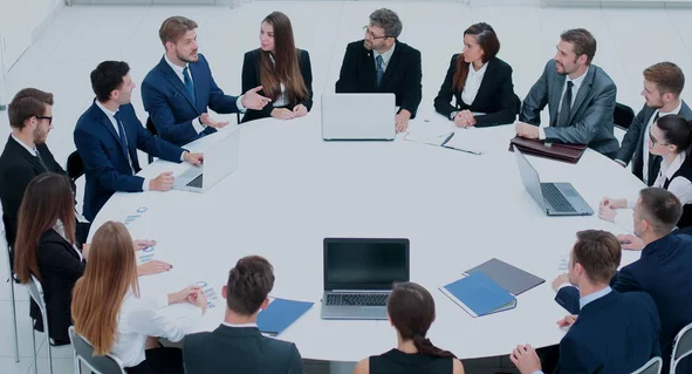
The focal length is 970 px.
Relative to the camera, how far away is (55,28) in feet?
34.2

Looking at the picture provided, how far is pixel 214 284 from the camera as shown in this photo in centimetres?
439

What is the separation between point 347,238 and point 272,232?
0.73 metres

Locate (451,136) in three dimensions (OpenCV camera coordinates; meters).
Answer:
(0.65, -0.31, 6.00)

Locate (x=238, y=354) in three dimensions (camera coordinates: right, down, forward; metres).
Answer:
(-0.40, 0.61, 3.54)

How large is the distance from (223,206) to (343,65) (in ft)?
6.95

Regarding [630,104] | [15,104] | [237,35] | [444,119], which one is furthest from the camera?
[237,35]

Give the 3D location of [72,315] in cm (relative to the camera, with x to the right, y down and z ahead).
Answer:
(-116, 55, 409)

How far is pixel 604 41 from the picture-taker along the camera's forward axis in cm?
994

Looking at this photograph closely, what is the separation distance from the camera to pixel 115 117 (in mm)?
5552

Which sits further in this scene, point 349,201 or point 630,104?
point 630,104

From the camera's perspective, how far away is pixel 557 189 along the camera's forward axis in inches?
207

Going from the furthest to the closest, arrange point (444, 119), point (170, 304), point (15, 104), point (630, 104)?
point (630, 104) → point (444, 119) → point (15, 104) → point (170, 304)

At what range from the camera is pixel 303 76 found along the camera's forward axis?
6.74 meters

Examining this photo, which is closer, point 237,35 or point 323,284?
point 323,284

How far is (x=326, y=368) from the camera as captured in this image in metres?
5.14

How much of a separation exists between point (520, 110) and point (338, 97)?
1433 mm

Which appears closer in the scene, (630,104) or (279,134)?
(279,134)

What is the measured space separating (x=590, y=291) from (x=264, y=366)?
1.35m

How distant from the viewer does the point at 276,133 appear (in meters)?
6.10

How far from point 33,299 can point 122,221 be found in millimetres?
579

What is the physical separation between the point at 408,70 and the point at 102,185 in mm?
2330

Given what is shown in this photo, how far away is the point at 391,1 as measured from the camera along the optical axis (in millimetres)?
11321
